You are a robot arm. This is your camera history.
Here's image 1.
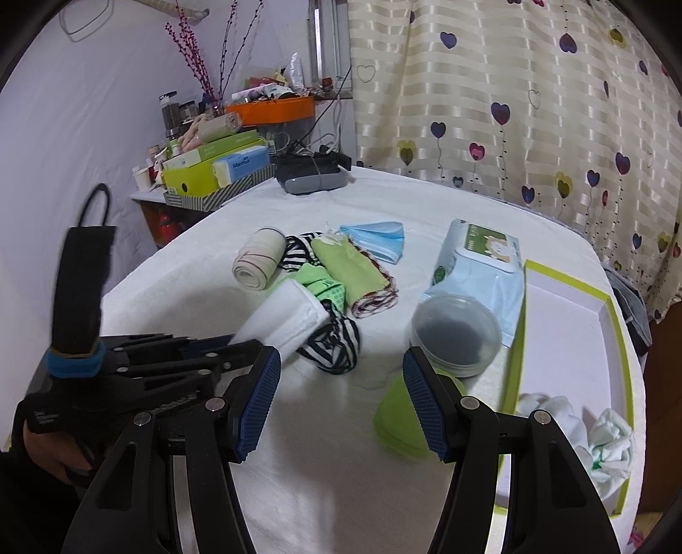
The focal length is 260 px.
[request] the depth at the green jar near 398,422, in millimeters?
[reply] 125 millimetres
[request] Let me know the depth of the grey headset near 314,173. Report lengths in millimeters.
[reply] 481 millimetres
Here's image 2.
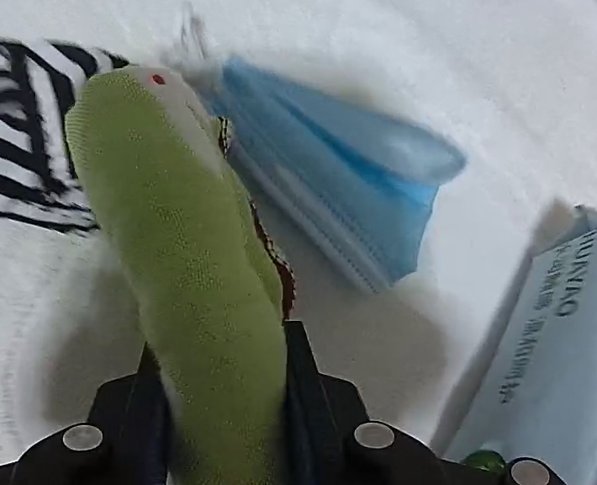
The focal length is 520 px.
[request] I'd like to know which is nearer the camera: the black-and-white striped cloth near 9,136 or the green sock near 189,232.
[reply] The green sock
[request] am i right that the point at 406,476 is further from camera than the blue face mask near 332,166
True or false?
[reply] False
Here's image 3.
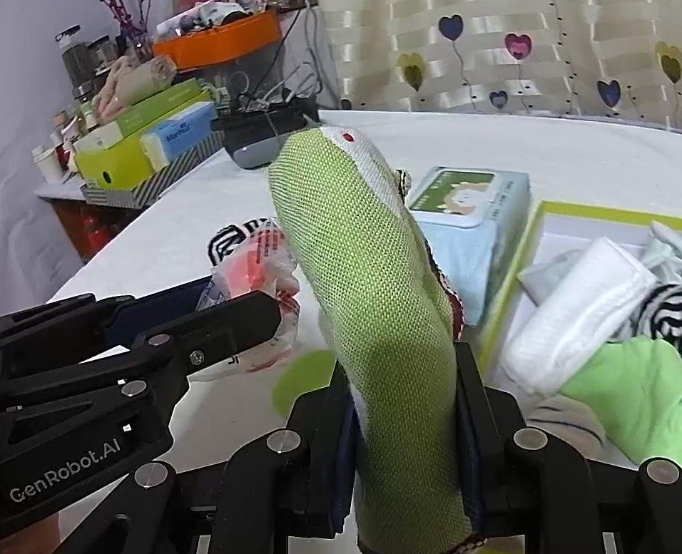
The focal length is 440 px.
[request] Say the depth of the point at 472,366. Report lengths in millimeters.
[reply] 102 millimetres
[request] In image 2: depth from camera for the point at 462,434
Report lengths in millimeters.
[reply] 152 millimetres
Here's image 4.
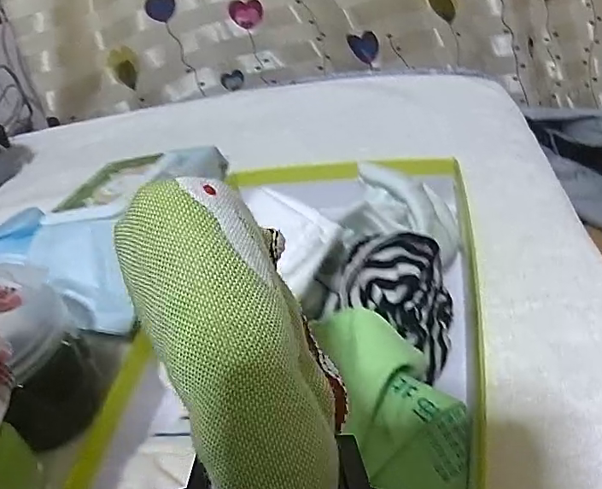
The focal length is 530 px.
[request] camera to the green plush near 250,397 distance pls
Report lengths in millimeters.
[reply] 88 millimetres
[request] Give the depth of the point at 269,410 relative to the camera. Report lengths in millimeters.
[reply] 87 millimetres
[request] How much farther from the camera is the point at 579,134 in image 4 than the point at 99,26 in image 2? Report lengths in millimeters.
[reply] 432 millimetres
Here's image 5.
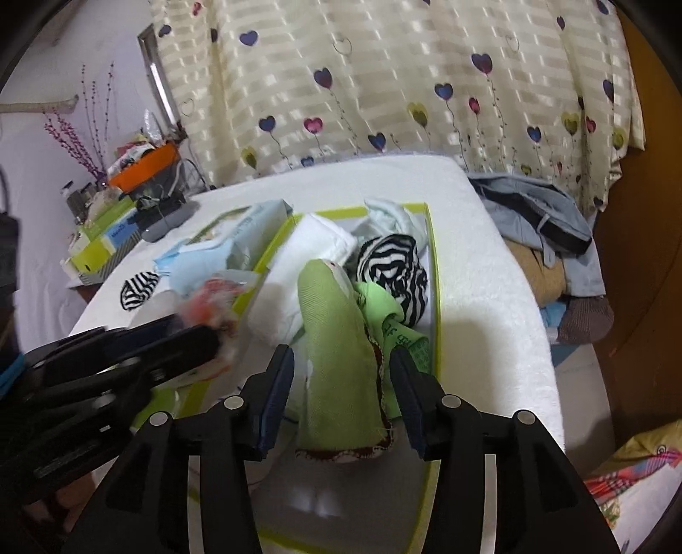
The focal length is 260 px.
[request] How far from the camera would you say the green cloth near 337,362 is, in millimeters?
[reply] 113 millimetres
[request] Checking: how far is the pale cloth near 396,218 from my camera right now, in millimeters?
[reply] 205 millimetres
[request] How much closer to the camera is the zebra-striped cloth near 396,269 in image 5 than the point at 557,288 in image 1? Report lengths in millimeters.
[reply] 77 millimetres
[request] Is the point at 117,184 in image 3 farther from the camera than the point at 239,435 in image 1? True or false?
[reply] True
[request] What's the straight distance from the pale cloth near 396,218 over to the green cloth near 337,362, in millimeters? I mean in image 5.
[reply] 137 millimetres
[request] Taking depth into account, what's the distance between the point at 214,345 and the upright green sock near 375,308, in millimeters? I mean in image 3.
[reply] 69 millimetres
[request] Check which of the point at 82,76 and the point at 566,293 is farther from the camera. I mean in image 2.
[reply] The point at 566,293
